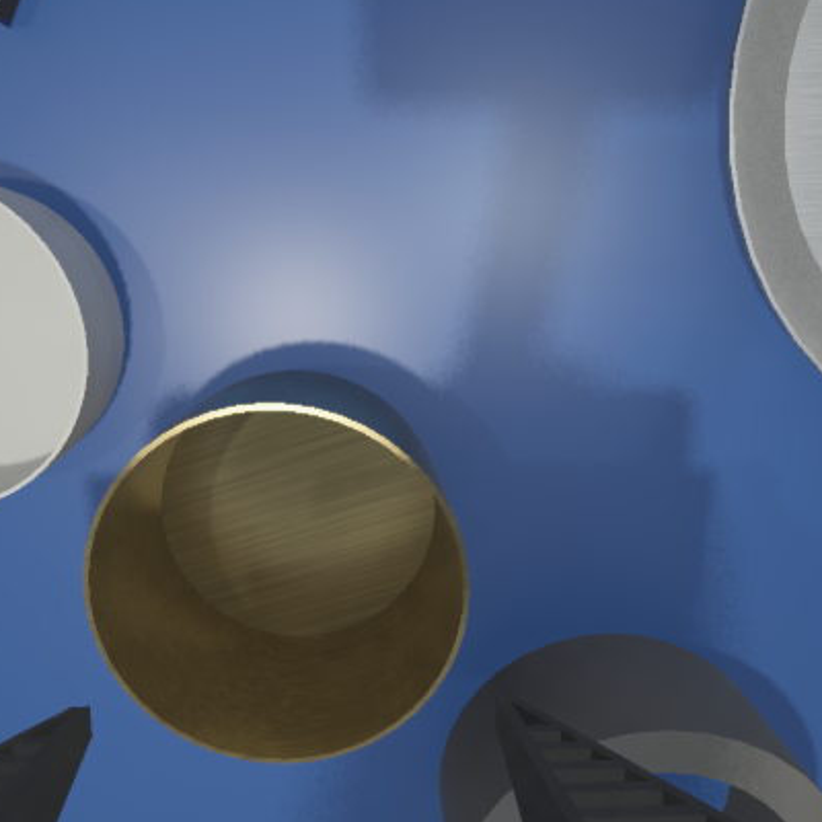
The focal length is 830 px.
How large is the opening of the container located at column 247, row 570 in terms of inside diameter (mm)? 80
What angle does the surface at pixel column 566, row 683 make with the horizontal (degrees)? 90
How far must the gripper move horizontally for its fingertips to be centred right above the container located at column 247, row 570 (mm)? 16
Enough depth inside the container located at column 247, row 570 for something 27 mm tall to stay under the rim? yes
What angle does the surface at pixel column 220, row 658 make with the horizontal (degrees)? 87
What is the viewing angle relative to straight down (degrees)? 12
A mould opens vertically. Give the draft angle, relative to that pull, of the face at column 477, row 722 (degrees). 0
